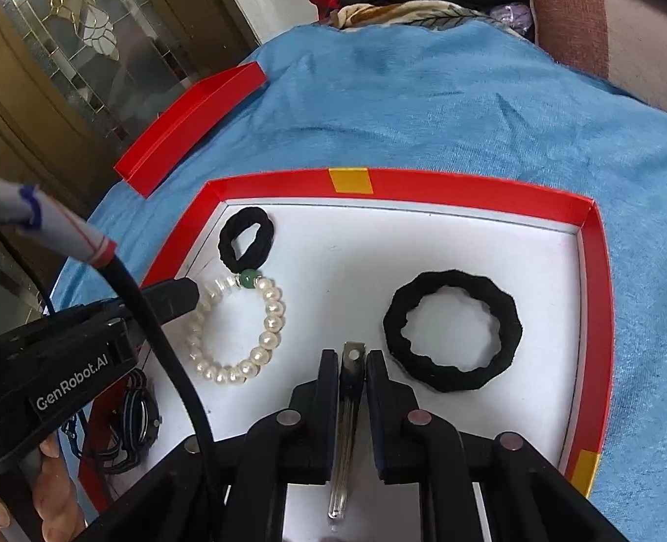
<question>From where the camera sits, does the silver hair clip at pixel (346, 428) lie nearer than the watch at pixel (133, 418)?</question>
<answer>yep</answer>
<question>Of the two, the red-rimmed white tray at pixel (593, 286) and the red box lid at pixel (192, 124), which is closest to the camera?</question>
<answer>the red-rimmed white tray</answer>
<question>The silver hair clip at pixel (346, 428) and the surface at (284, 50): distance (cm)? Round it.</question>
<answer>approx. 50 centimeters</answer>
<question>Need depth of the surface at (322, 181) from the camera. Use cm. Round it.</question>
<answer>approx. 18 centimeters</answer>
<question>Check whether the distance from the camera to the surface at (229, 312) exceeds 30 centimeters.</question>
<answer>nope</answer>
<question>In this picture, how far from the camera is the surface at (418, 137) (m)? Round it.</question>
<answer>approx. 0.20 meters</answer>
